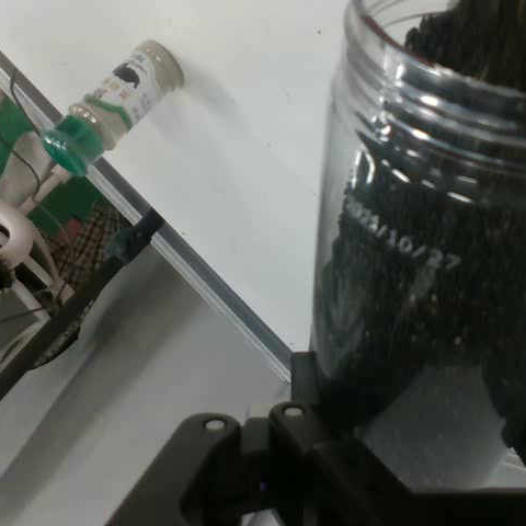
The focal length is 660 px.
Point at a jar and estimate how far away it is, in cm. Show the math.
Location: (112, 109)
Endpoints: (56, 160), (170, 55)
Apparent size = √((170 − 56)² + (160 − 55)²) = 155 px
Actual size ≈ 10.7 cm
Distance from the camera = focal length × actual size ÷ apparent size = 660 × 10.7 ÷ 155 = 45.6 cm
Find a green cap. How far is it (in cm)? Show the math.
Location: (72, 143)
Endpoints: (56, 161), (90, 127)
Apparent size = √((90 − 56)² + (161 − 127)²) = 48 px
Actual size ≈ 3.2 cm
Distance from the camera = focal length × actual size ÷ apparent size = 660 × 3.2 ÷ 48 = 44.0 cm
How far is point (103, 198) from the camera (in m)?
2.123
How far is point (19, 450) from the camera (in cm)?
179.4
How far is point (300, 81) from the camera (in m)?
0.398
